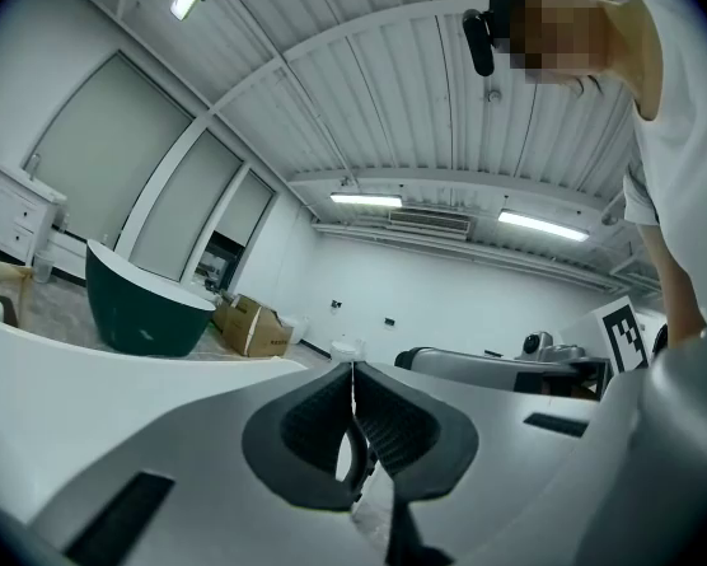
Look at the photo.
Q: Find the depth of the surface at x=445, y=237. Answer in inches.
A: It's about 116.0in away.
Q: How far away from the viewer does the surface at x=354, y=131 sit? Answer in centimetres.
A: I'd estimate 185.7cm.
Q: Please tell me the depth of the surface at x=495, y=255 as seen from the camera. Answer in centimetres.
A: That's 257.8cm.
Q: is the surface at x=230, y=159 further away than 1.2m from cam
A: Yes.
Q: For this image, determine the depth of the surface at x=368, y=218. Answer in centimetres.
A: It's roughly 368.5cm from the lens.
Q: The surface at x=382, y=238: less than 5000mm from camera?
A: Yes.
